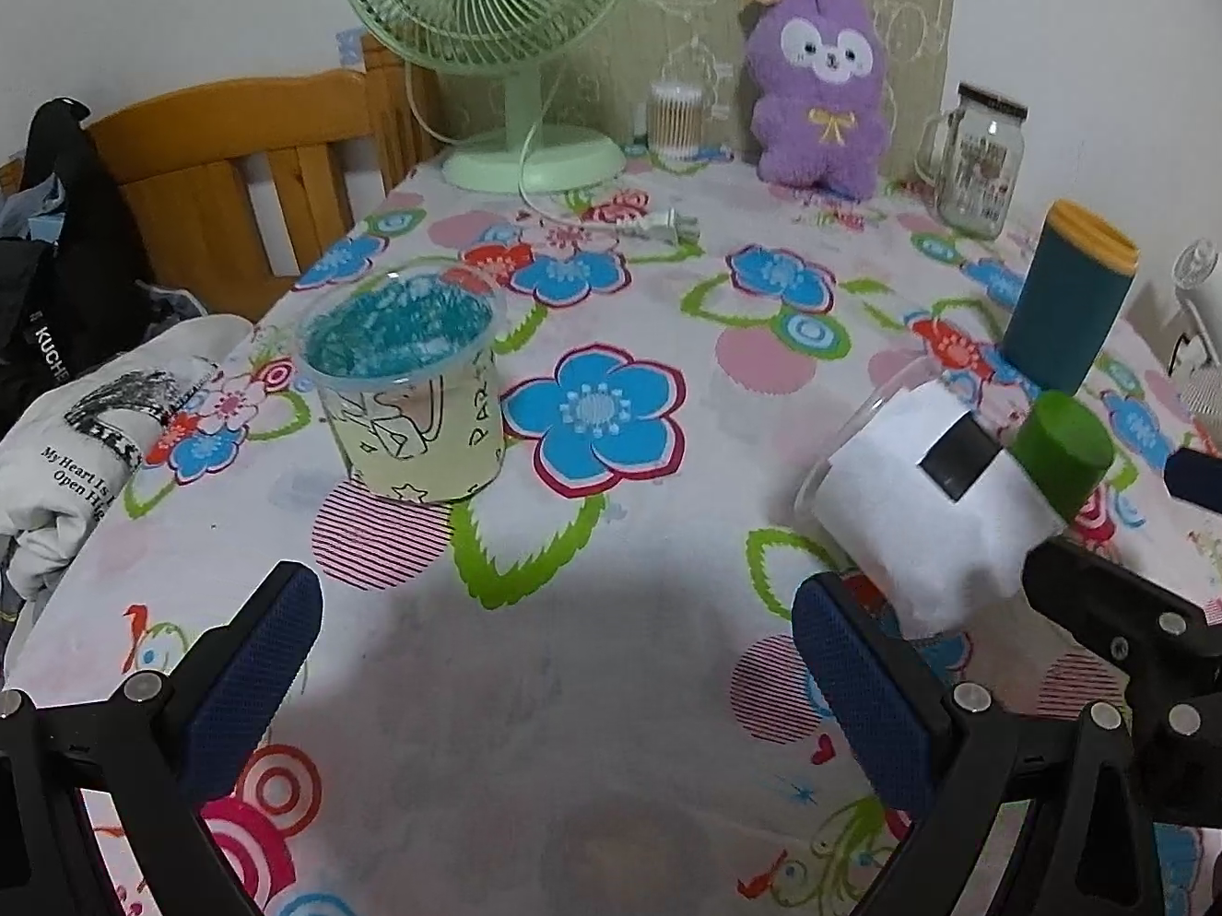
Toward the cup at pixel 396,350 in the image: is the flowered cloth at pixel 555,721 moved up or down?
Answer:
up
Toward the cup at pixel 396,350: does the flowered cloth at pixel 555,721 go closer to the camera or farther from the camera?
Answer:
farther
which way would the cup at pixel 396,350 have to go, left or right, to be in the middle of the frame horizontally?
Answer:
right
